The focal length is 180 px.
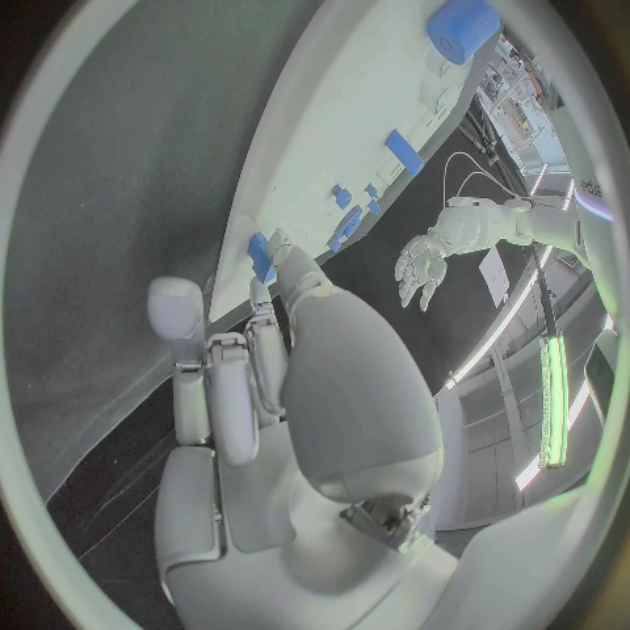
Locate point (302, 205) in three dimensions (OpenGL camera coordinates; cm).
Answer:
(-0.4, 5.9, -11.2)

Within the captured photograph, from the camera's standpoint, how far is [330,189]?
0.124m

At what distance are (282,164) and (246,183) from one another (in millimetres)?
20

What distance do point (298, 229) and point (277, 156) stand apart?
0.106 m

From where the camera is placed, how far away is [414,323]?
3.331ft

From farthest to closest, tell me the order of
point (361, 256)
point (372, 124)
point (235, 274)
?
point (361, 256) → point (235, 274) → point (372, 124)

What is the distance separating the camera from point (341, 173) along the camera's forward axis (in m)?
0.117

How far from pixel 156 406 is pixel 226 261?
654 mm

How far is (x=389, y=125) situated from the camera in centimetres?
9.9

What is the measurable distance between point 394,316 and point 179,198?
115.0 centimetres

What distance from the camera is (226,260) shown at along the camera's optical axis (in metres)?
0.111

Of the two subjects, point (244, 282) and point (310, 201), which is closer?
point (310, 201)

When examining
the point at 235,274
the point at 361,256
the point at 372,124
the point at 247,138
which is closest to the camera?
the point at 247,138

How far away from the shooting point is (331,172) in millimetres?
103

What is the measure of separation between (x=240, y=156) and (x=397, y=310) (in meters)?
1.127

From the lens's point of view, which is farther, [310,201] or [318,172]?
[310,201]

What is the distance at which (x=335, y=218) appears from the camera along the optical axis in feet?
0.764

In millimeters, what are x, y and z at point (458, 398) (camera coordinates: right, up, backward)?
(2237, -1012, -1966)

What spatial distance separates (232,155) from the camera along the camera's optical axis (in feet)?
0.201

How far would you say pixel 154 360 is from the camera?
0.128 metres

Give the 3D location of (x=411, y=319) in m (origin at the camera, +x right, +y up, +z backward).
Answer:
(0.652, -0.029, -1.016)

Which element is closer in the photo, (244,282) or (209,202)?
(209,202)

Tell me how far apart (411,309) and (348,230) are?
925 mm
